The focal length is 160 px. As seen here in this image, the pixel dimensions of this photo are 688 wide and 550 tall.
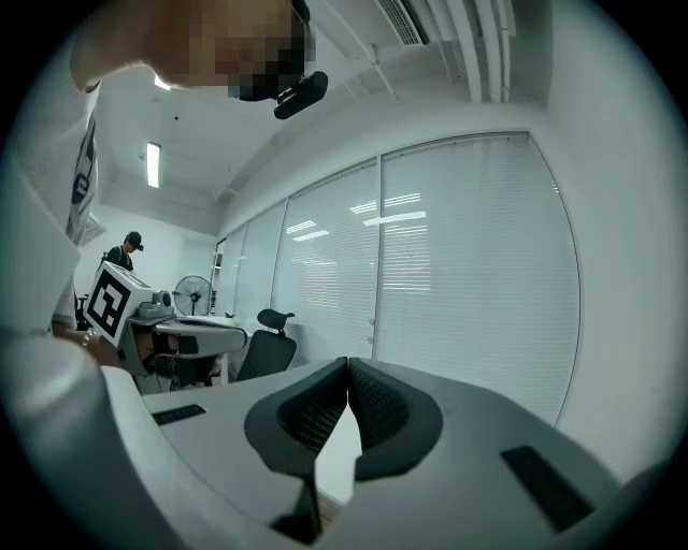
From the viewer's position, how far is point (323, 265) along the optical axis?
1.28 metres

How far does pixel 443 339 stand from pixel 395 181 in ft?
3.51

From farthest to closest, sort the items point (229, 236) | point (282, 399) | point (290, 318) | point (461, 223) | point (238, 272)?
point (229, 236) → point (238, 272) → point (290, 318) → point (461, 223) → point (282, 399)

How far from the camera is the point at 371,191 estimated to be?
112.8 centimetres

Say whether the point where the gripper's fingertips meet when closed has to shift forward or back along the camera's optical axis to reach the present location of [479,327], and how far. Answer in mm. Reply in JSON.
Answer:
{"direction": "forward", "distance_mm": 538}

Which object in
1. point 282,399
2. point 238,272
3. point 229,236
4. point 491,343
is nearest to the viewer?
point 282,399

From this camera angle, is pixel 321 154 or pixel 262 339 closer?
pixel 262 339

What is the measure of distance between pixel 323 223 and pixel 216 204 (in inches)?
159.32

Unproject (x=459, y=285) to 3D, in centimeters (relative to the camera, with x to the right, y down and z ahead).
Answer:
(58.0, 3.0, 73.4)

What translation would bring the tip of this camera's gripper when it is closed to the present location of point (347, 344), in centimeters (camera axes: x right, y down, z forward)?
(1.7, 38.6, 94.4)

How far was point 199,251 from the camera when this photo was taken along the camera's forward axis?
310.1 cm

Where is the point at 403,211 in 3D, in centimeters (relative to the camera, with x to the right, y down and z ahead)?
(36.9, -44.0, 96.9)

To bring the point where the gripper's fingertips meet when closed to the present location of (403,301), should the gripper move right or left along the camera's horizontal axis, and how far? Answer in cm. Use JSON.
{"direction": "right", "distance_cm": 33.3}

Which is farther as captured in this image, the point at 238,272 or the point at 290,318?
the point at 238,272

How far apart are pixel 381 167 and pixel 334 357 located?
1.47m

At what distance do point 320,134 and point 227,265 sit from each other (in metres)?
2.73

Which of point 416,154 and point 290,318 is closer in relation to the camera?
point 416,154

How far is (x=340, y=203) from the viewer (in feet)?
4.21

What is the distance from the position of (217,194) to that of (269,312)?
3.82 m

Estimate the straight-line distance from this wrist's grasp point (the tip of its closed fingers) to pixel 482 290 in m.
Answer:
0.88

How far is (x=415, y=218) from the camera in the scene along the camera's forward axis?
0.92 metres

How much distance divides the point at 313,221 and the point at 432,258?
1.07 meters

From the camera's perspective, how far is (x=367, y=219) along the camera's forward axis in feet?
3.64

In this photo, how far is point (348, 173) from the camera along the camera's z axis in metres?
1.28

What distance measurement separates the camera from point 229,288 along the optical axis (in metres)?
2.49

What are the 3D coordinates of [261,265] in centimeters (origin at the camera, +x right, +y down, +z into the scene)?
(-104.1, -16.5, 186.5)

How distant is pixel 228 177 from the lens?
101.10 inches
